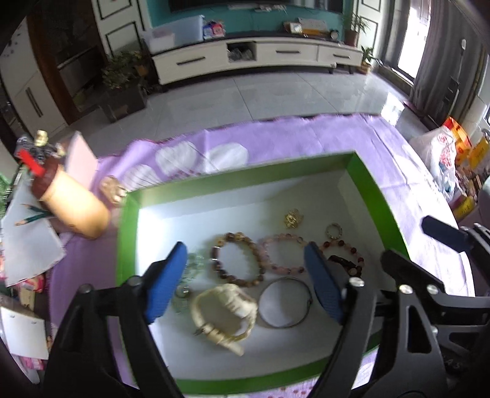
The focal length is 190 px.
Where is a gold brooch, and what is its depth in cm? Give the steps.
Pixel: (293, 218)
Edges: (285, 226), (299, 212)
Span in the image = sqrt((299 - 285)^2 + (226 - 212)^2) = 20 px
Real span: about 2.5 cm
Depth = focal length * real span / span in the image = 190 * 2.5 / 20 = 23.8 cm
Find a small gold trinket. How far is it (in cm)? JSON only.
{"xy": [113, 190], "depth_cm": 25.4}
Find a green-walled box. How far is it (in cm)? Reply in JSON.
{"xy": [245, 176], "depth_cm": 19.9}
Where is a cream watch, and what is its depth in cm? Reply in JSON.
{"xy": [224, 312], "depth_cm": 17.1}
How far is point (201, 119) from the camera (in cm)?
110.6
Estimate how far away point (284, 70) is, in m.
1.46
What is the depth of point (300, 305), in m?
0.17
